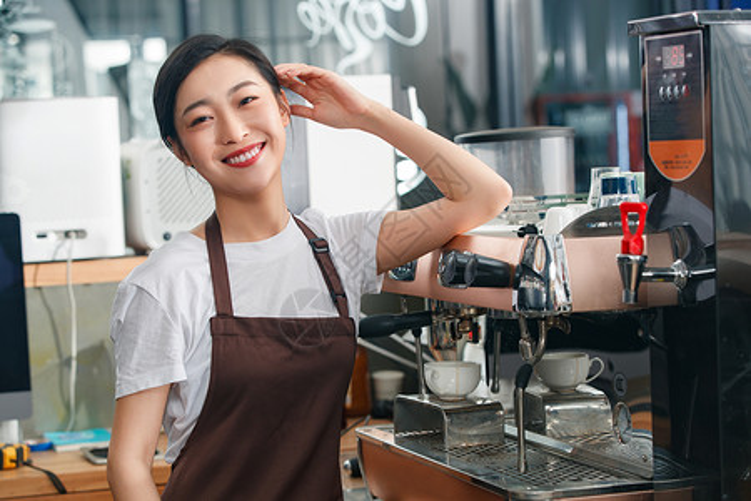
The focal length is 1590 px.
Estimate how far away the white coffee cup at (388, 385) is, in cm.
349.8
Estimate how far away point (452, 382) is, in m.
2.45
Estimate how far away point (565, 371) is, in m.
2.32
